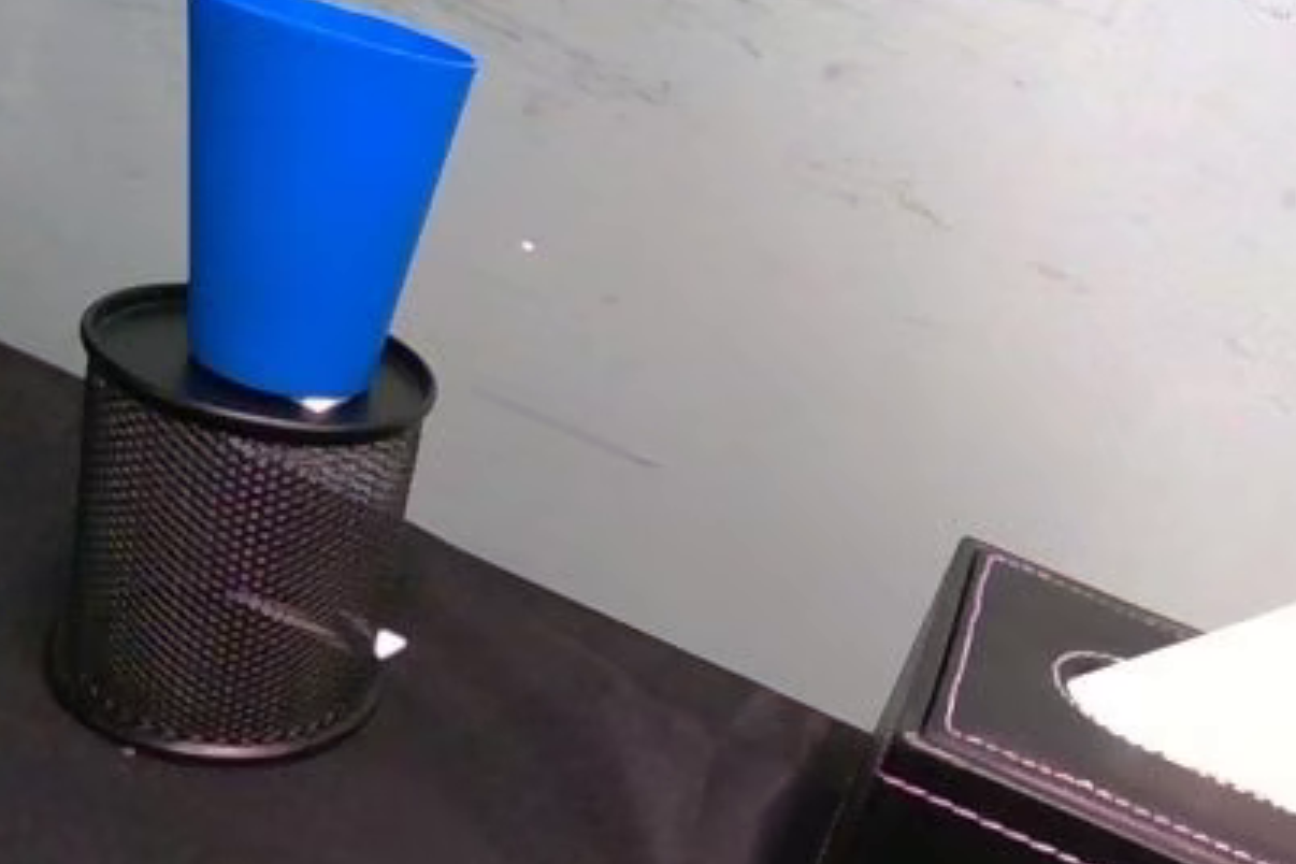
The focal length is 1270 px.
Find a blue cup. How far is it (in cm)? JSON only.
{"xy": [324, 104], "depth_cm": 25.8}
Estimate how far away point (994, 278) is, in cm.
61.9
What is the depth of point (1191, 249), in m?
0.584
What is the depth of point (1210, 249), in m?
0.581
